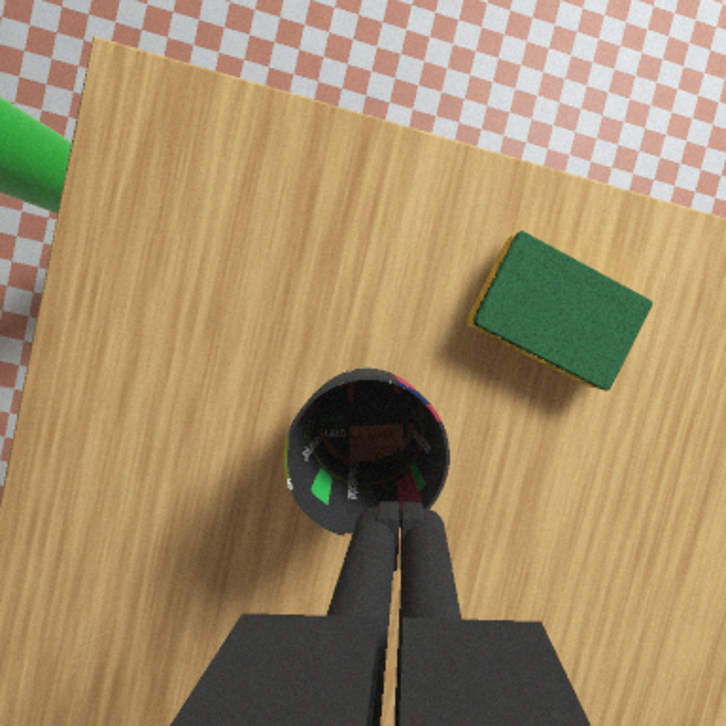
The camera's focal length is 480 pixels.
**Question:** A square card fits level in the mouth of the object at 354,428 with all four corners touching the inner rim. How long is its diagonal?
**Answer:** ~6.6 cm

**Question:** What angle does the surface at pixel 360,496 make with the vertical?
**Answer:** ~3°

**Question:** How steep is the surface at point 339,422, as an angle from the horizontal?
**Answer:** ~0°

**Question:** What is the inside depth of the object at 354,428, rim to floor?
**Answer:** ~9.1 cm

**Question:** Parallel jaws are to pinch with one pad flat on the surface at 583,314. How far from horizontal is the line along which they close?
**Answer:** ~90°

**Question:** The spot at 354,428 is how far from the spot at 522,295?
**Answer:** ~12.5 cm

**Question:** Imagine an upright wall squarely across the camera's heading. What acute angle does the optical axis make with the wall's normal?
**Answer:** ~86°

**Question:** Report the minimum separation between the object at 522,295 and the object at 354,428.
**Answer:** ~5.1 cm

